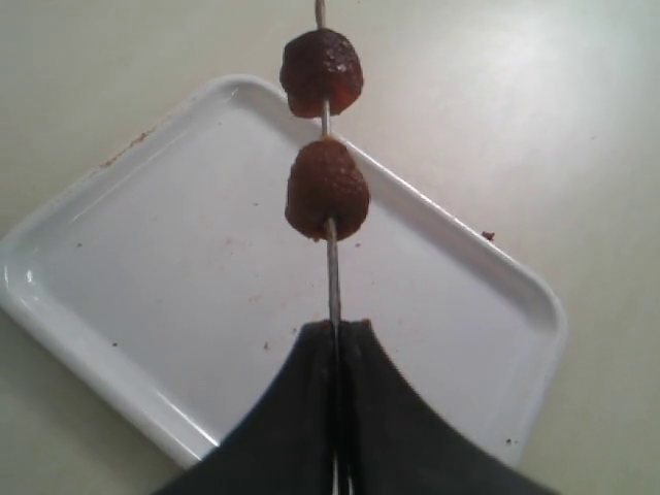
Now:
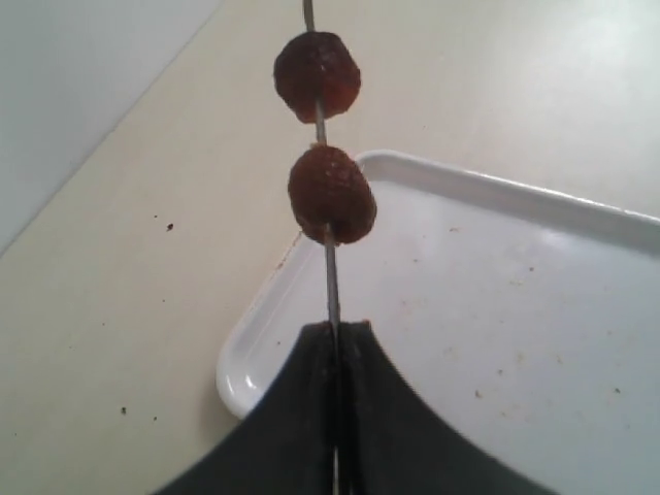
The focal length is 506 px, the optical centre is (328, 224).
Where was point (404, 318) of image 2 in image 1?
[223, 257]
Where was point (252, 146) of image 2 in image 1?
[121, 18]
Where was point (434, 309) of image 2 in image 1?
[255, 258]
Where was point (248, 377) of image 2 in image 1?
[29, 272]
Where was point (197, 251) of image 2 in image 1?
[15, 114]
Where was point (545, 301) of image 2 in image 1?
[357, 279]
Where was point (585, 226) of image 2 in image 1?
[418, 221]
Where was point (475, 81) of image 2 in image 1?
[378, 45]
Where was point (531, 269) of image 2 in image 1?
[357, 245]
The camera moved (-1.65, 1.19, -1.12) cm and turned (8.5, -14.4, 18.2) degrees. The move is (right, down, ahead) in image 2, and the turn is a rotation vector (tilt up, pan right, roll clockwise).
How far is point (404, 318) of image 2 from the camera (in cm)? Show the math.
Match in image 1: (223, 257)
Lens distortion: small
Corrected for the turn = (223, 257) rotated by (-8.5, 14.4, -18.2) degrees = (376, 343)
Disparity in x = 376 − 404 = -28 px
Pixels from centre = 376 − 328 = 48 px
Depth = (focal length × move right − pixels from centre × move ahead) / disparity = (506 × (-1.65) − 48 × (-1.12)) / (-28) = (-834.9 − (-53.76)) / (-28) = -781.14 / (-28) = 27.9 cm
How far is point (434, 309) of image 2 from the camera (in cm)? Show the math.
Match in image 1: (255, 258)
Lens distortion: small
Corrected for the turn = (255, 258) rotated by (-8.5, 14.4, -18.2) degrees = (408, 335)
Disparity in x = 408 − 434 = -26 px
Pixels from centre = 408 − 328 = 80 px
Depth = (focal length × move right − pixels from centre × move ahead) / disparity = (506 × (-1.65) − 80 × (-1.12)) / (-26) = (-834.9 − (-89.6)) / (-26) = -745.3 / (-26) = 28.7 cm
